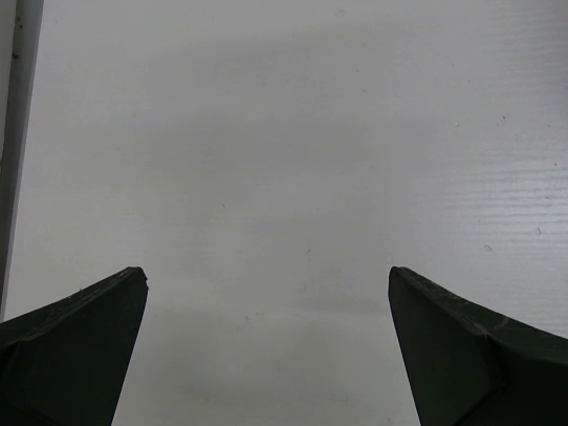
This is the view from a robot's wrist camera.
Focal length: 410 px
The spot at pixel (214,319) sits 24.9cm from the camera.
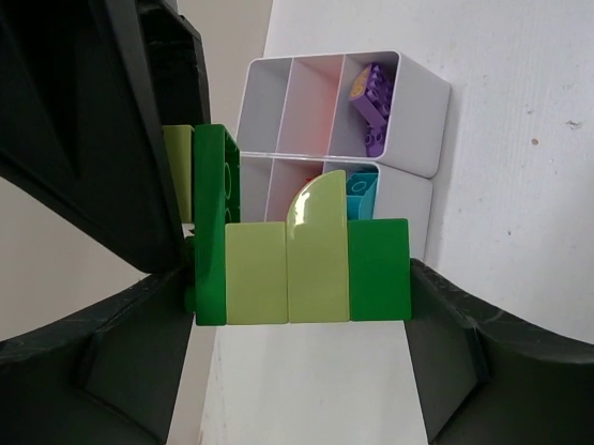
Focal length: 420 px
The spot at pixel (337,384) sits 44.3cm from the camera.
